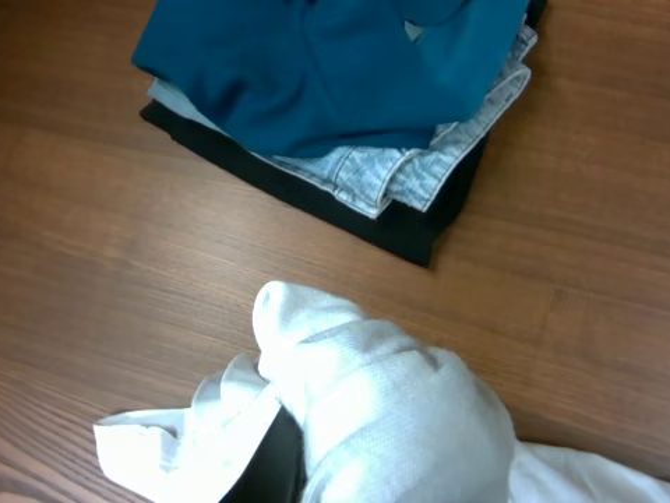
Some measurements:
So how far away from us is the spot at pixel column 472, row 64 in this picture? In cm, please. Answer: 30.9 cm
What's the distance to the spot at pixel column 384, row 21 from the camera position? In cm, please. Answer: 32.4 cm
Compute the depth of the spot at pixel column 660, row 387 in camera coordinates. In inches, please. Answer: 14.0 in
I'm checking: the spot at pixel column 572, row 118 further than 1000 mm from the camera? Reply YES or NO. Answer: NO
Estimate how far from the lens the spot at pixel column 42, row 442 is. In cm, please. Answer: 39.5 cm
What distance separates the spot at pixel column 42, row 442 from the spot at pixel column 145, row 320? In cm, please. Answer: 14.1 cm
